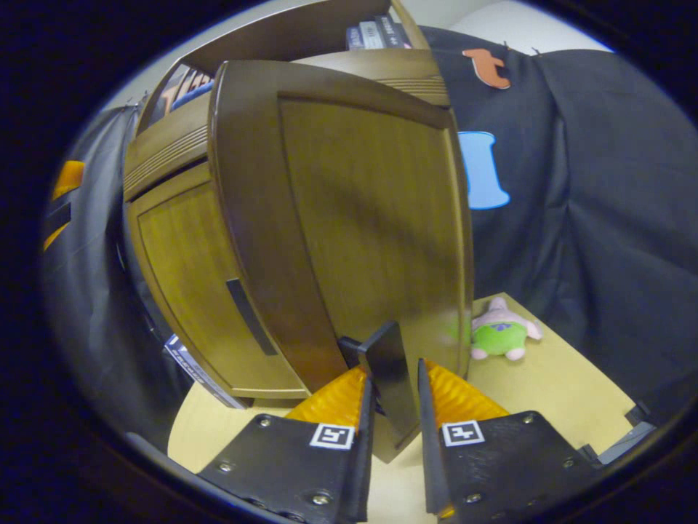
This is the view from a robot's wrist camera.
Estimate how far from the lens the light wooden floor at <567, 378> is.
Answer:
approximately 250mm
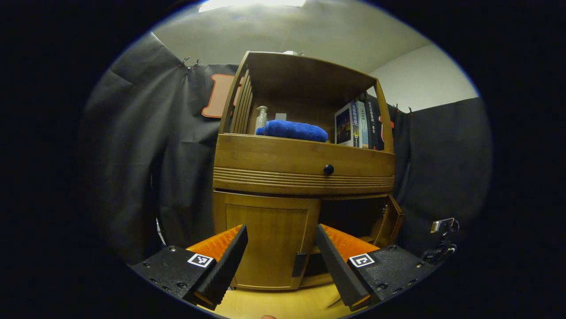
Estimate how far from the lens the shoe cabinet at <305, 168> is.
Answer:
approximately 314mm
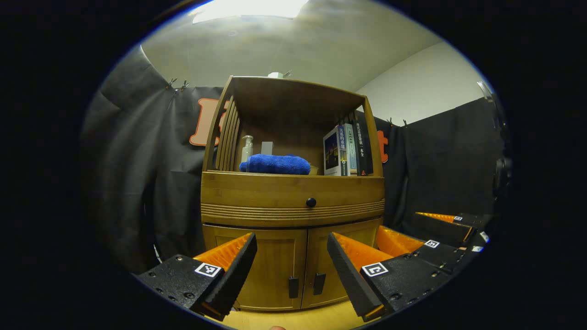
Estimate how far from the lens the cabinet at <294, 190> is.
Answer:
approximately 338mm
